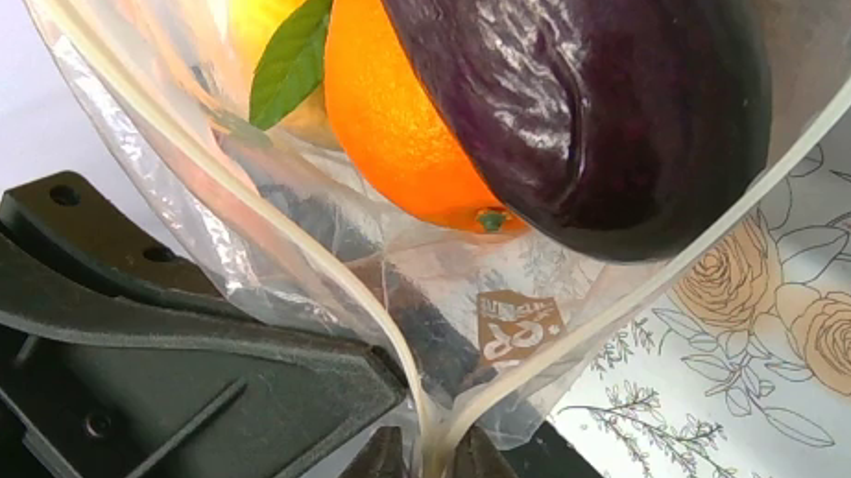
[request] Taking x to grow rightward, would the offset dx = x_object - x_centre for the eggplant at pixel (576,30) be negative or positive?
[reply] Positive
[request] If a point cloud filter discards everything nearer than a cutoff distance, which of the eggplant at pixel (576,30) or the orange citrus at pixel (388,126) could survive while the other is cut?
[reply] The orange citrus
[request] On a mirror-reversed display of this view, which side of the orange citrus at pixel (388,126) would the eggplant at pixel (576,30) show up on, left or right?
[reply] Left
